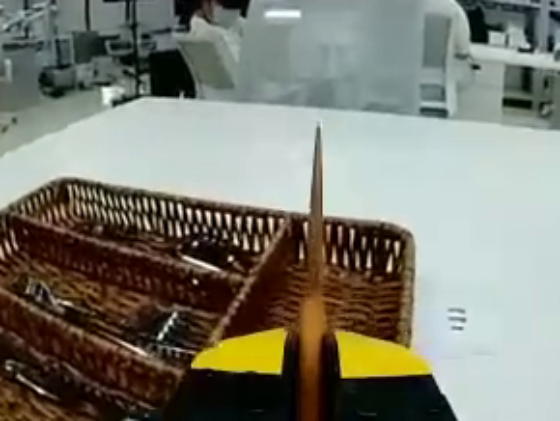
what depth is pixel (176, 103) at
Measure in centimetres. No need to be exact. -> Pixel (176, 103) sits about 90cm away.
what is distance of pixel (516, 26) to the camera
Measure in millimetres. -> 4088mm.
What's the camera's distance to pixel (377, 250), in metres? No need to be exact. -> Its depth is about 0.31m.
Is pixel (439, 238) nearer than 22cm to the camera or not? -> no
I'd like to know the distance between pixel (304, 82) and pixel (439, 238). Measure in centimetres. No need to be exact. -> It comes to 63cm.
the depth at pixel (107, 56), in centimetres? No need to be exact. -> Around 479cm.
